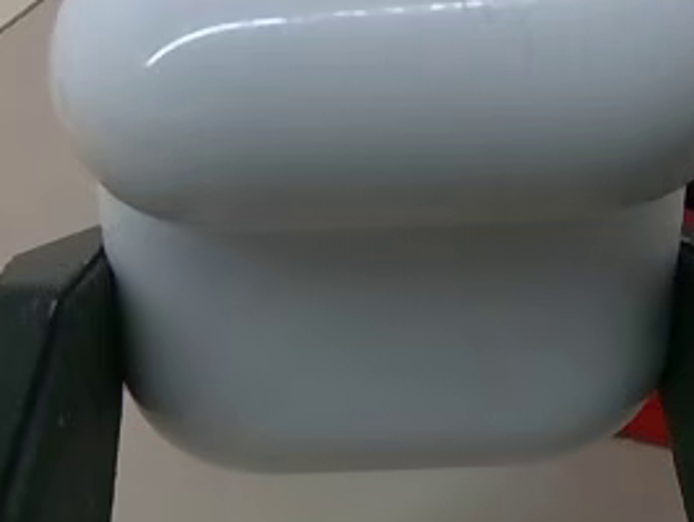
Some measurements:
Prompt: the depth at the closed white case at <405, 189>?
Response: 7.3 cm.

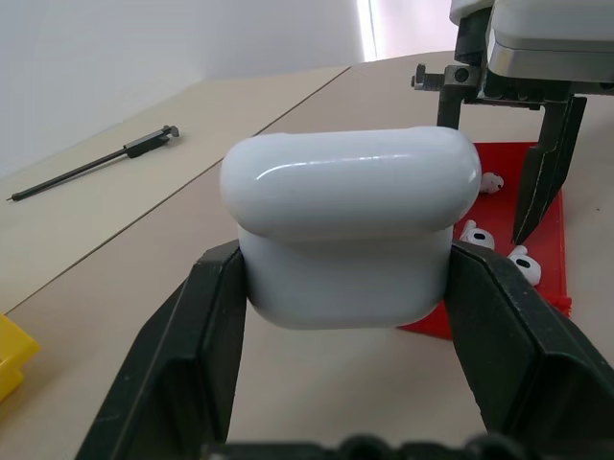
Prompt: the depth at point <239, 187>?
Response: 7.4 cm.

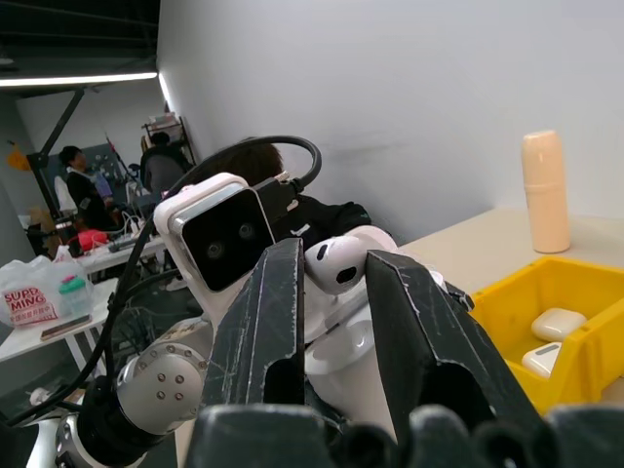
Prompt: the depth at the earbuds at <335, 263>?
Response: 9.6 cm.

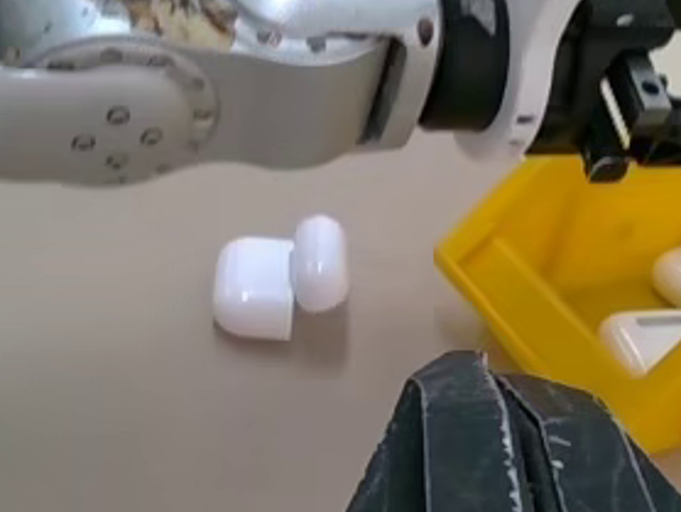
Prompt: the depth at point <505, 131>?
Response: 28.0 cm.

